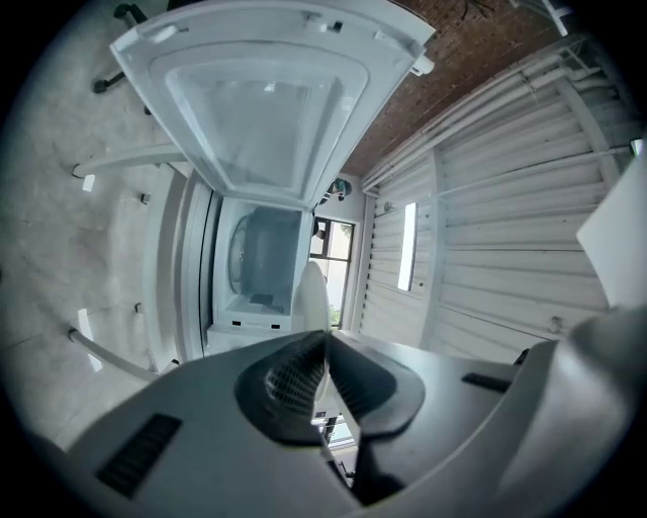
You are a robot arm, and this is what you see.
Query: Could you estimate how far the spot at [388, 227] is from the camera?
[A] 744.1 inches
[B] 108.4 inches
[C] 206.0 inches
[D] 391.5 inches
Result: B
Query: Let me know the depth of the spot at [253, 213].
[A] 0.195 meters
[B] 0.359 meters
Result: B
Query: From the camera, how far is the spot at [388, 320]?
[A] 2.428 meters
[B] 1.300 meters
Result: A
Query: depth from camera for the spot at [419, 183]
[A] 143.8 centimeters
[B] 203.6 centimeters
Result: B
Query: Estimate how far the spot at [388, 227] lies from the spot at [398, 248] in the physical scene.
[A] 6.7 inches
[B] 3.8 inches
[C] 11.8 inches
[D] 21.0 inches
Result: D
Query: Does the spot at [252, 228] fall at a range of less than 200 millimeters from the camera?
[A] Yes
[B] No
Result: B
